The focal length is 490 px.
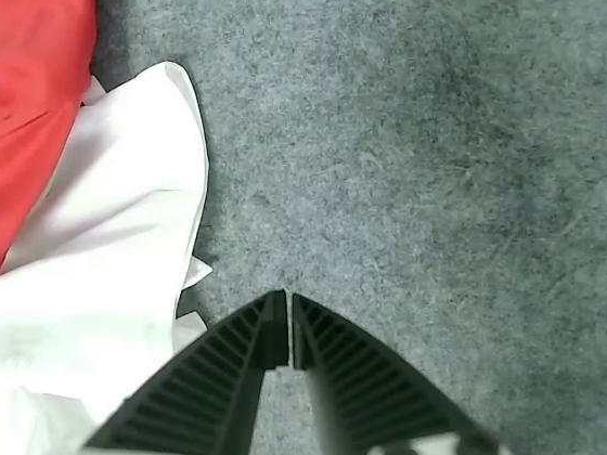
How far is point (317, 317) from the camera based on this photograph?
123 mm

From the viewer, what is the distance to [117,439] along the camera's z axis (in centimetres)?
8.2

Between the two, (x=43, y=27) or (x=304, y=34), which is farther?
(x=304, y=34)

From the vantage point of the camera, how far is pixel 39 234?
10.72 inches

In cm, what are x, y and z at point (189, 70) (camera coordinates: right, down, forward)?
(-6.3, -8.6, 27.1)

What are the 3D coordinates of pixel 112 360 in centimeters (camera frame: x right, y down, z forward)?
(-9.0, 6.3, 23.5)

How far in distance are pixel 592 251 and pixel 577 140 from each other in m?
0.058

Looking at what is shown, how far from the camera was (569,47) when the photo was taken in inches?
9.59

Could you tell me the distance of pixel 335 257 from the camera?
26.7 centimetres

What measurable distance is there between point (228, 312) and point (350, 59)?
0.154 meters

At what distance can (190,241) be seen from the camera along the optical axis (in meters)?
0.242

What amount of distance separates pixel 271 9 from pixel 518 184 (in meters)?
0.161

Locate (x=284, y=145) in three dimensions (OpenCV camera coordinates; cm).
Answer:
(-1.0, -4.5, 26.6)

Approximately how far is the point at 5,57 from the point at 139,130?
67 millimetres

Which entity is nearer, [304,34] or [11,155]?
[11,155]

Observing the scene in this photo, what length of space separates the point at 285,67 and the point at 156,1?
81 millimetres

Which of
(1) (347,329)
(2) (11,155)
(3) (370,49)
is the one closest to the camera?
(1) (347,329)

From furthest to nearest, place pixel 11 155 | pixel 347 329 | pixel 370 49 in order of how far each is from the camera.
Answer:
pixel 370 49 → pixel 11 155 → pixel 347 329

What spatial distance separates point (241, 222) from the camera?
27.2 centimetres

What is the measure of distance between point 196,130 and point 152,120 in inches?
1.01

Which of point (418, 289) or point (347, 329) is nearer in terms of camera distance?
point (347, 329)

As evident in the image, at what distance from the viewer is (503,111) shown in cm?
25.0

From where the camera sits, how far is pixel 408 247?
0.261 m
